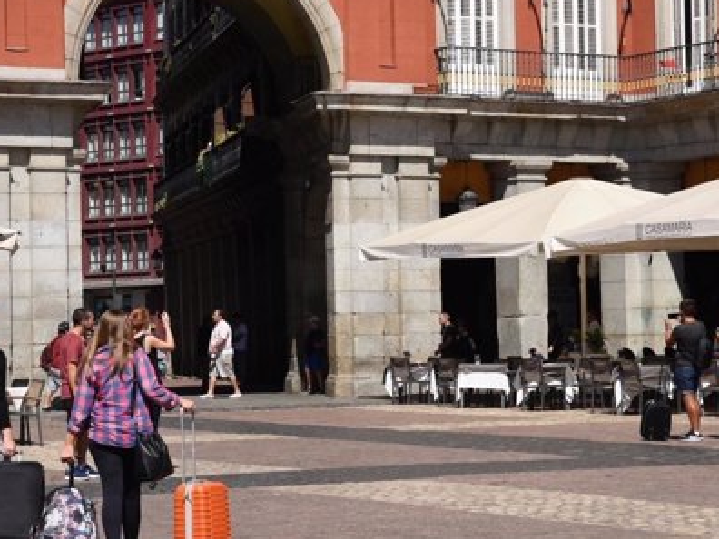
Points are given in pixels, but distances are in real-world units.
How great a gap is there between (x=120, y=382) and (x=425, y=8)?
28.3m

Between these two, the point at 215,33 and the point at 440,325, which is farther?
the point at 215,33

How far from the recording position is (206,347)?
178 ft

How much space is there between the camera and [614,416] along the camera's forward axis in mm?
29791

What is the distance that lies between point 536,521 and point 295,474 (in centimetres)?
530

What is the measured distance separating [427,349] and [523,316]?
239 cm

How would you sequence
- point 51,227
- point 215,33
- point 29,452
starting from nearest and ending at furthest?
point 29,452 → point 51,227 → point 215,33

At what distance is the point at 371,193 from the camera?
128 ft

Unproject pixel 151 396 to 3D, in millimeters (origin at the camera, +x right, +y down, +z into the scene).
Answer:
(-1247, 762, 12813)

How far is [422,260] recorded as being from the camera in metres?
39.5

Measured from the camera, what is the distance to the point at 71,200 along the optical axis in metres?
36.3

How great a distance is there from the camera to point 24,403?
2497 centimetres

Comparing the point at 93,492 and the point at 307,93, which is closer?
the point at 93,492

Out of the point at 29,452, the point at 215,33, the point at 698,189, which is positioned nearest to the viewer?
the point at 29,452

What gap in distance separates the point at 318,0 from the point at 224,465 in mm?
19179

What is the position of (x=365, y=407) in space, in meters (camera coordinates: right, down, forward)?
(0.10, 2.26, 35.10)

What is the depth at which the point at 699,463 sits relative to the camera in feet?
67.6

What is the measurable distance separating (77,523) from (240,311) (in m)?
41.2

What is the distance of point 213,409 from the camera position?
35.7 m

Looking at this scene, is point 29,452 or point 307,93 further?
point 307,93

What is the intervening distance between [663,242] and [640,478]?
1155 cm

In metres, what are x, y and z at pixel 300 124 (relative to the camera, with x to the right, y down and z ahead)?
(-1.12, -2.76, 40.65)

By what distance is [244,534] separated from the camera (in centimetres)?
1467
